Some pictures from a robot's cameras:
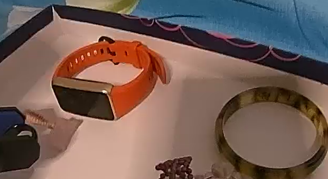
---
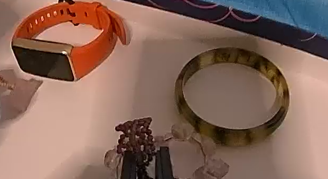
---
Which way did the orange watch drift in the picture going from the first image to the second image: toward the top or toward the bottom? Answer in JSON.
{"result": "toward the top"}
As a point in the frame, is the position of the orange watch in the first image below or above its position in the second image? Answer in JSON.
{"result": "below"}
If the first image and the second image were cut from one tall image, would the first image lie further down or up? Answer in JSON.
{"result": "up"}
